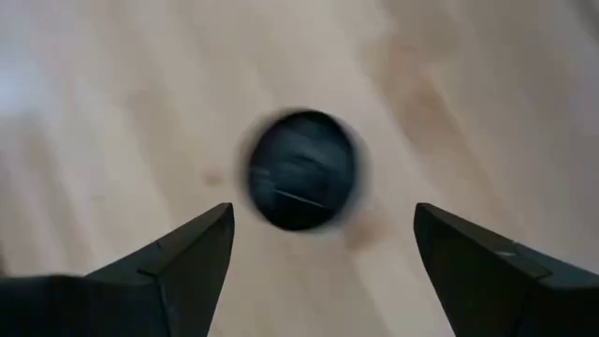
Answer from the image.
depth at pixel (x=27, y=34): 0.341 m
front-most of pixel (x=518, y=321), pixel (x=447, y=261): pixel (x=518, y=321)
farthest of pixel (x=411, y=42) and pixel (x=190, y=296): pixel (x=411, y=42)
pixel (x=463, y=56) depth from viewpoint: 0.284 m
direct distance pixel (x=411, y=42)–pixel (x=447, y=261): 0.259 m
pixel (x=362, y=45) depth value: 0.296 m
